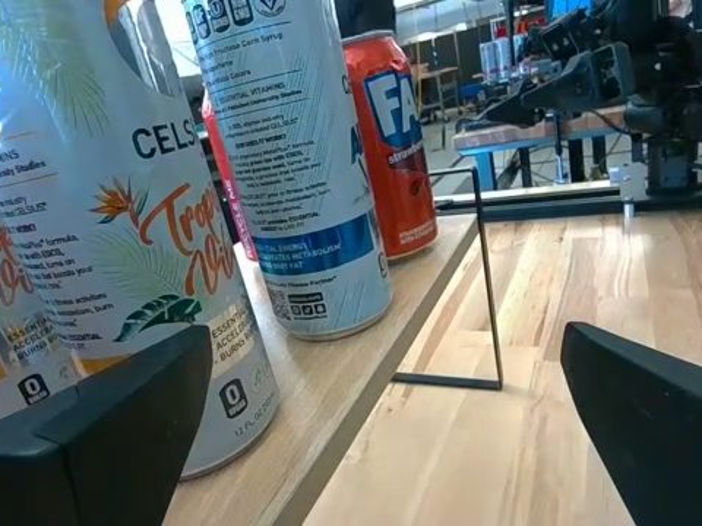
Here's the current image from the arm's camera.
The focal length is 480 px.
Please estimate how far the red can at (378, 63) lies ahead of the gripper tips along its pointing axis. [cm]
The red can at (378, 63): 16.5 cm.
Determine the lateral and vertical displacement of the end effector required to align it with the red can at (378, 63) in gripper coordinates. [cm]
Shift 0.7 cm right and 7.1 cm up.
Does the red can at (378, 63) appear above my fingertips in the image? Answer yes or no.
Yes.
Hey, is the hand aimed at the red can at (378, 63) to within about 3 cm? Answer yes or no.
no
